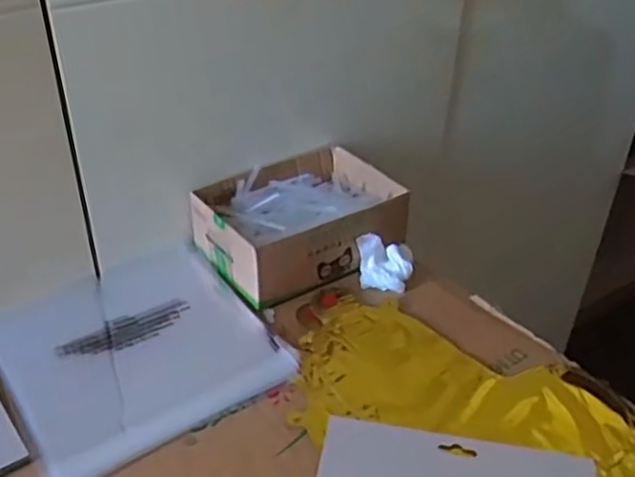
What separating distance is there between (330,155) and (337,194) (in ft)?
0.180

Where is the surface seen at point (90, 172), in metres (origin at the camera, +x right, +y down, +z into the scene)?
(-0.230, -0.067, 0.693)

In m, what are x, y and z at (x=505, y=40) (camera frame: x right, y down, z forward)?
(0.333, -0.350, 1.222)

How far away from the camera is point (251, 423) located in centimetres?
53.8

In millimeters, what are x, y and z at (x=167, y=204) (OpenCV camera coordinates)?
(-158, -36, 722)

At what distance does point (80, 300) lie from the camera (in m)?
0.662

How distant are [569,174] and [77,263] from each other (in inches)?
37.05

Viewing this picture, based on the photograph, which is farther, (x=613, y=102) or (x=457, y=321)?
(x=613, y=102)

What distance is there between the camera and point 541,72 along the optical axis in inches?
48.69

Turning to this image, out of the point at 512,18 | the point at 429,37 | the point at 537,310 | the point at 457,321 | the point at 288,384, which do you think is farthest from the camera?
the point at 537,310

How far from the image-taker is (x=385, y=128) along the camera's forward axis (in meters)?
0.834

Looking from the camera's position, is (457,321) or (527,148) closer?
(457,321)

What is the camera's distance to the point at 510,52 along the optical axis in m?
1.233

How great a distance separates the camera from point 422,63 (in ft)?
2.727

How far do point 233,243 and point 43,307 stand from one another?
19.1 cm

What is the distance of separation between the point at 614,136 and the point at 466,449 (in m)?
0.901

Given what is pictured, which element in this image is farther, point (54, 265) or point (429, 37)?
point (429, 37)

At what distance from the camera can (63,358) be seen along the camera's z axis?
58.5 centimetres

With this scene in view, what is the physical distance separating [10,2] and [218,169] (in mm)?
263

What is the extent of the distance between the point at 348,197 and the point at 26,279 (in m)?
0.339

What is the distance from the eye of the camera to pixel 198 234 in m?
0.699

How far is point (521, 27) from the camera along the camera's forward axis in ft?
3.960

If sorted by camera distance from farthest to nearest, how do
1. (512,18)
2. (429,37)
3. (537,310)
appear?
1. (537,310)
2. (512,18)
3. (429,37)
